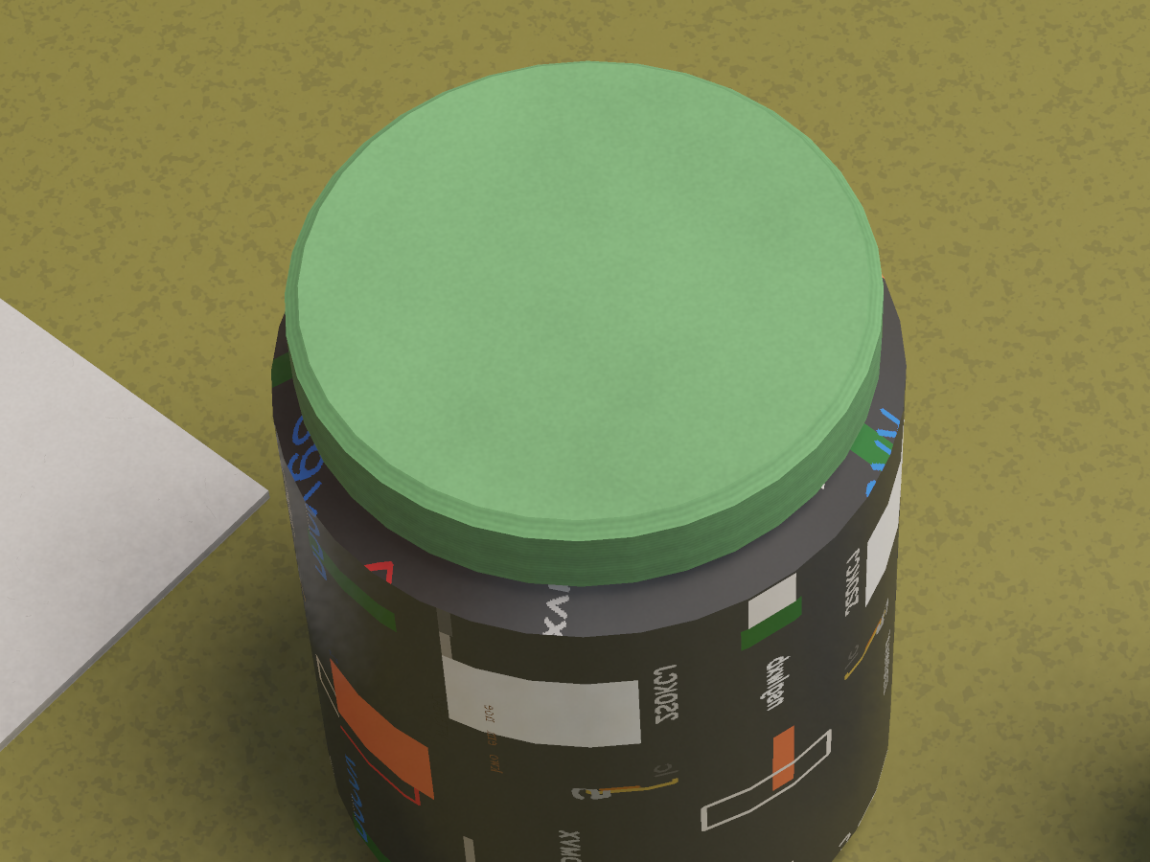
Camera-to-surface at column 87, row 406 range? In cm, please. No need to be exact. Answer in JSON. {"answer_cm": 72}
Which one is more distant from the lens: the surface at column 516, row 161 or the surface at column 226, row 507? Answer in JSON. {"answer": "surface at column 226, row 507"}
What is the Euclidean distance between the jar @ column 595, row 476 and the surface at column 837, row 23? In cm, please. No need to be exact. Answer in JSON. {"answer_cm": 22}
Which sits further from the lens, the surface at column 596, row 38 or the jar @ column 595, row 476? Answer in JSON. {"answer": "surface at column 596, row 38"}
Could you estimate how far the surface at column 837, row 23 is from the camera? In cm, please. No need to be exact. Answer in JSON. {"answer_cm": 76}
